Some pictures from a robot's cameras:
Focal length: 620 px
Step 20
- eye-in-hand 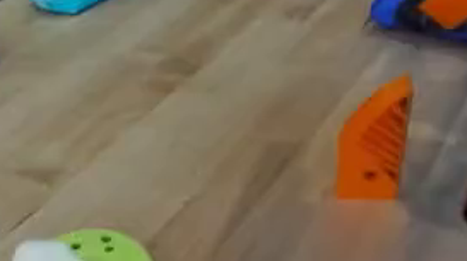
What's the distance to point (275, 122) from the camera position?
20.1 inches
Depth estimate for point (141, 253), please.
14.6 inches
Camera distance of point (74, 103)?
21.6 inches
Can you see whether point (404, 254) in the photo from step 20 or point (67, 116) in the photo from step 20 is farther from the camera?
point (67, 116) in the photo from step 20
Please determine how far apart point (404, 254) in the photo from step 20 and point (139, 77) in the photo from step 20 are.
11.7 inches
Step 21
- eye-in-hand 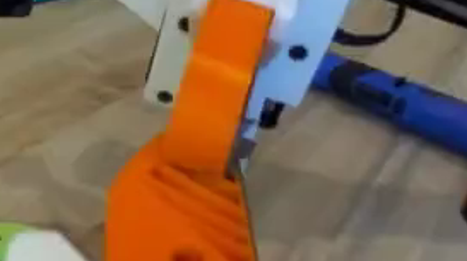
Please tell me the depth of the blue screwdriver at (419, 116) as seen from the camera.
23.5 inches
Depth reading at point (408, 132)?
24.4 inches
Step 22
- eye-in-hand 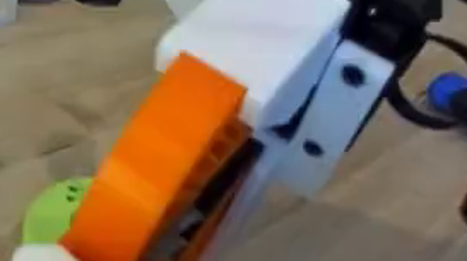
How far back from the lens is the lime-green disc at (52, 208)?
13.9 inches
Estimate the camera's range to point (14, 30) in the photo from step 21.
24.7 inches
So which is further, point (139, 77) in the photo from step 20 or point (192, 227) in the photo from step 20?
point (139, 77) in the photo from step 20
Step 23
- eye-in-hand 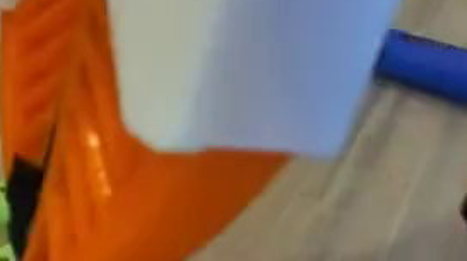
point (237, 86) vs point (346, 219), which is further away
point (346, 219)
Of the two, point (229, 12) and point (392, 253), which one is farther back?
point (392, 253)
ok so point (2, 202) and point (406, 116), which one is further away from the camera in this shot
point (406, 116)
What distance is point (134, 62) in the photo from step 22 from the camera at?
21.7 inches
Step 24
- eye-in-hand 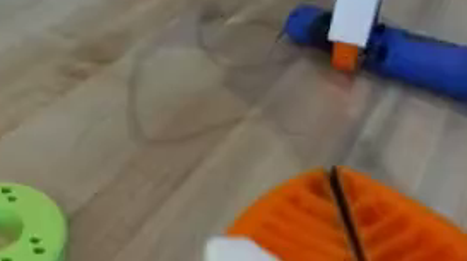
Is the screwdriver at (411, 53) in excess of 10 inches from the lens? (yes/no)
yes
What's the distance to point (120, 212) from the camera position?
15.9 inches
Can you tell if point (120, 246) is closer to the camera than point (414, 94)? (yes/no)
yes
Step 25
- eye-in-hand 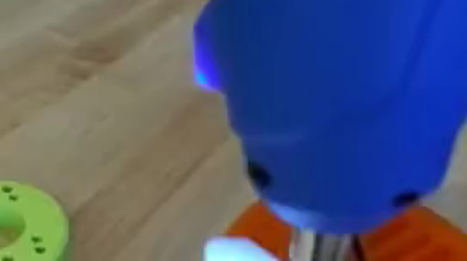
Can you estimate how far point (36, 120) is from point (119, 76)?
3.8 inches
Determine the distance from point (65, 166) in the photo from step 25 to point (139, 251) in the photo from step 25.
3.8 inches
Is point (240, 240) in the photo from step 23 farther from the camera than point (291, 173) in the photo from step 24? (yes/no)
no
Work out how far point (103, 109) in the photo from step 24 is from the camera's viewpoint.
19.6 inches
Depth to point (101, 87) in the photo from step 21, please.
22.3 inches
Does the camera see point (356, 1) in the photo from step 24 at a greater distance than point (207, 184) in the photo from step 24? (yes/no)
yes
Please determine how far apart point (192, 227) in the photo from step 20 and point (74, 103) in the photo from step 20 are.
7.8 inches
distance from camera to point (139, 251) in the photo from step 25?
14.9 inches
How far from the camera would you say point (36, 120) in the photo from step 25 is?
18.6 inches
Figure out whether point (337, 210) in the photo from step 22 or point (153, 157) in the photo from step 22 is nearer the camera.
point (153, 157) in the photo from step 22
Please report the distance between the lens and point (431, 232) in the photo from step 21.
19.2 inches
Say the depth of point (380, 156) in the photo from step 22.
21.3 inches
